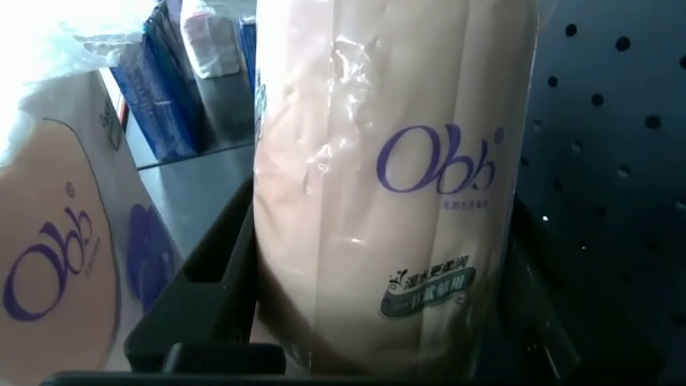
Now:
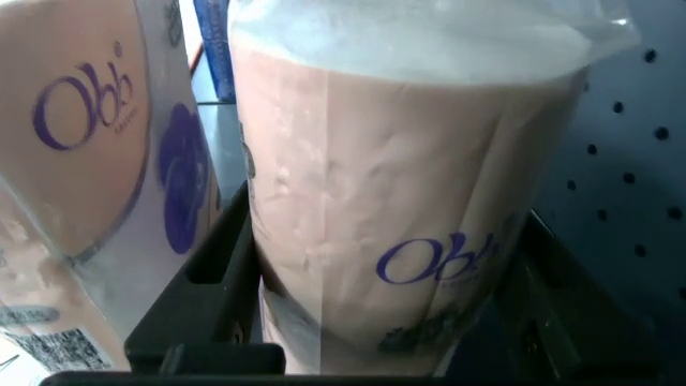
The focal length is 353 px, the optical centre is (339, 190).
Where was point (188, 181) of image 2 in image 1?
[158, 277]
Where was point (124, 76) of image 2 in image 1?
[82, 213]
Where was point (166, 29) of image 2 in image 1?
[106, 137]
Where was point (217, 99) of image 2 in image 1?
[156, 160]
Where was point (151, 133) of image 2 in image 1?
[117, 252]
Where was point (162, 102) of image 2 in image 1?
[118, 213]
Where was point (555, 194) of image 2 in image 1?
hidden
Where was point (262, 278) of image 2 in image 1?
on the gripper
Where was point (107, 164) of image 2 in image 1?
[85, 307]
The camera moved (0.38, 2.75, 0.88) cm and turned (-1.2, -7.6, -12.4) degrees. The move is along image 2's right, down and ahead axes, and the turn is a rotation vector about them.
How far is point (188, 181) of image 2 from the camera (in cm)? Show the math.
In image 1: (158, 277)
Lens distortion: small
Corrected for the turn = (158, 277) rotated by (1.2, 7.6, 12.4) degrees = (201, 231)
Shift in y = 231 − 181 = 50 px
Pixels from centre = 231 − 190 = 41 px
Depth = (focal length × move down − pixels from centre × move ahead) ÷ shift = (353 × 2.75 − 41 × 0.88) ÷ 50 = (970.75 − 36.08) ÷ 50 = 934.67 ÷ 50 = 18.7 cm
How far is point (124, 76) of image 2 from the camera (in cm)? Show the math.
In image 1: (82, 213)
Lens distortion: small
Corrected for the turn = (82, 213) rotated by (1.2, 7.6, 12.4) degrees = (149, 158)
Shift in y = 158 − 76 = 82 px
Pixels from centre = 158 − 190 = -32 px
Depth = (focal length × move down − pixels from centre × move ahead) ÷ shift = (353 × 2.75 − (-32) × 0.88) ÷ 82 = (970.75 − (-28.16)) ÷ 82 = 998.91 ÷ 82 = 12.2 cm
